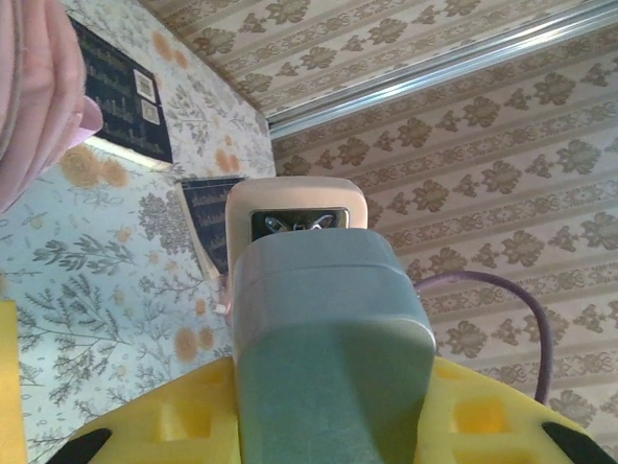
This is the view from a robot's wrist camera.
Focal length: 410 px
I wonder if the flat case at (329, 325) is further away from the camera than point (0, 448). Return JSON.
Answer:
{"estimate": false}
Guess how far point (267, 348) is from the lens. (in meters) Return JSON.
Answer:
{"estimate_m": 0.060}
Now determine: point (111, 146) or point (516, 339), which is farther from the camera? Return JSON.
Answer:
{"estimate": "point (516, 339)"}
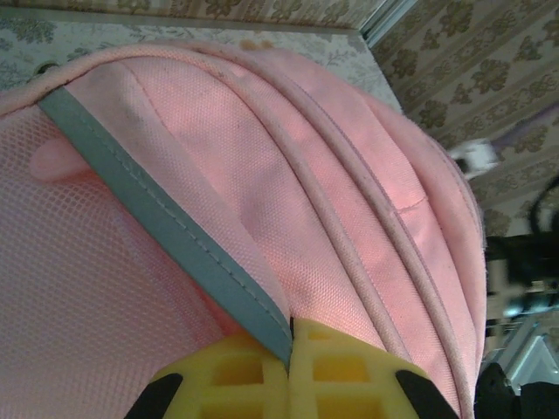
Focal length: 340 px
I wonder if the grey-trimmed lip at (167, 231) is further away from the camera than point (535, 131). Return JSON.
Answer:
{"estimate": false}
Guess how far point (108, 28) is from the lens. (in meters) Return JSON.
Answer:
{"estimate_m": 0.453}
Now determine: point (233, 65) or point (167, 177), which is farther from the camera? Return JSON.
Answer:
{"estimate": "point (233, 65)"}
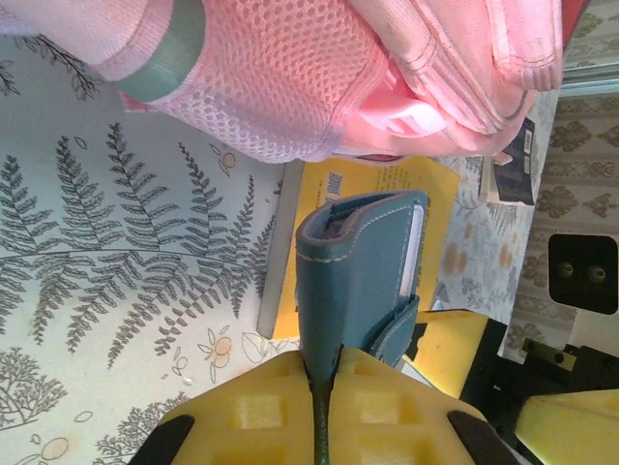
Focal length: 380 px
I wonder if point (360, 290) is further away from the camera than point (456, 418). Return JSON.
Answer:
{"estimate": true}
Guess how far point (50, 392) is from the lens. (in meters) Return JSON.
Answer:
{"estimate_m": 0.146}
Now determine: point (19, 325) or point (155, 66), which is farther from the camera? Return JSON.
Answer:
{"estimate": "point (19, 325)"}
